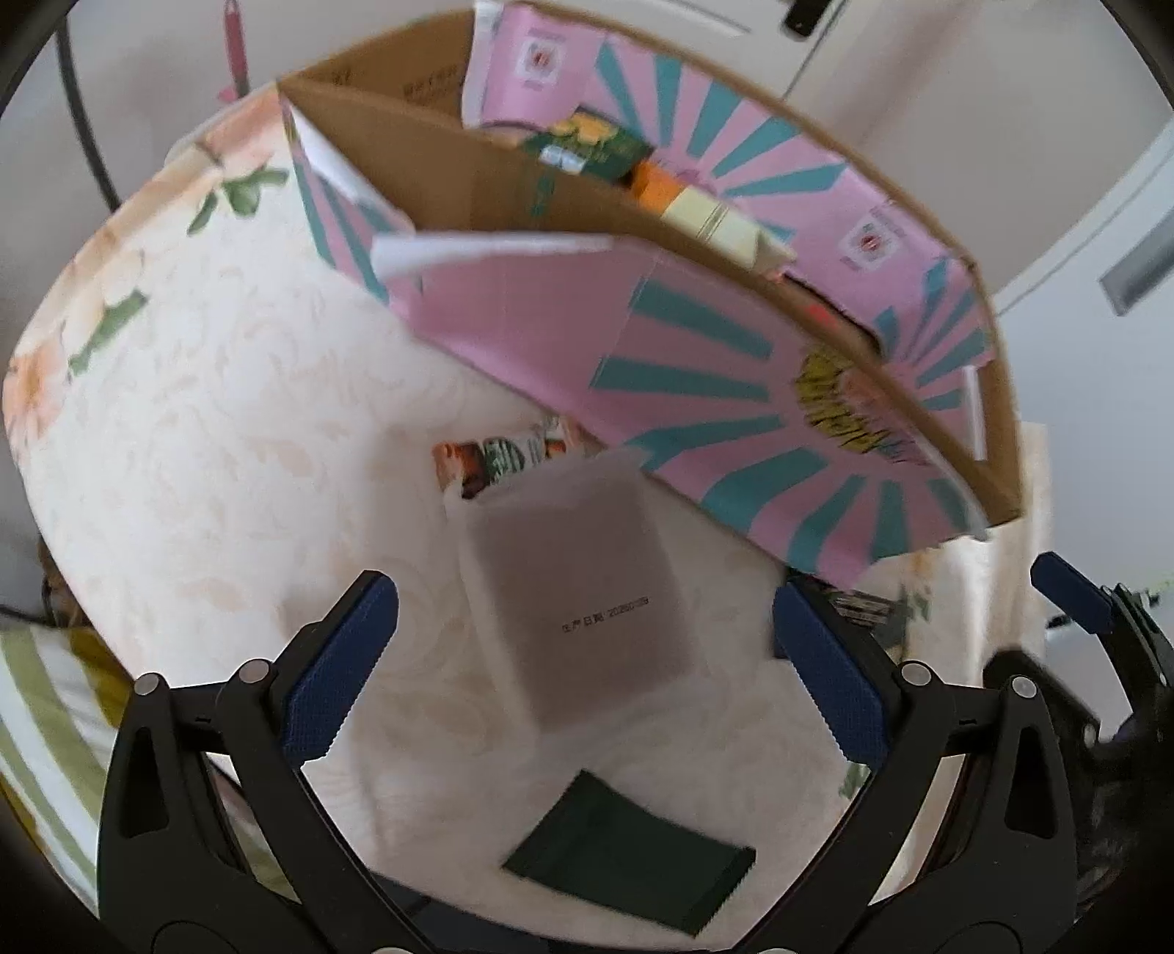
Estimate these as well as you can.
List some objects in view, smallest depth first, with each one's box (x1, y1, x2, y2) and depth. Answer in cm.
- small snack wrapper: [432, 416, 596, 499], 16.1 cm
- small snack wrapper: [630, 161, 795, 280], 17.7 cm
- green snack packet: [521, 107, 653, 183], 18.6 cm

